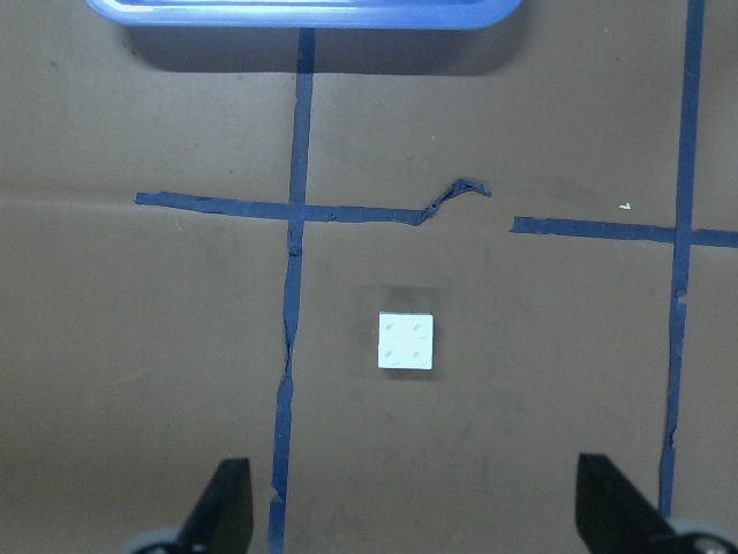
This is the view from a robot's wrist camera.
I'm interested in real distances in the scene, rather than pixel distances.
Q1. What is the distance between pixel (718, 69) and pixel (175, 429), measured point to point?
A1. The real-world distance between pixel (718, 69) and pixel (175, 429) is approximately 40.9 centimetres.

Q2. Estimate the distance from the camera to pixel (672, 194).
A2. Looking through the camera, pixel (672, 194) is about 33.1 centimetres away.

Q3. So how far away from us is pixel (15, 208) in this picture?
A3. Pixel (15, 208) is at a depth of 34.0 centimetres.

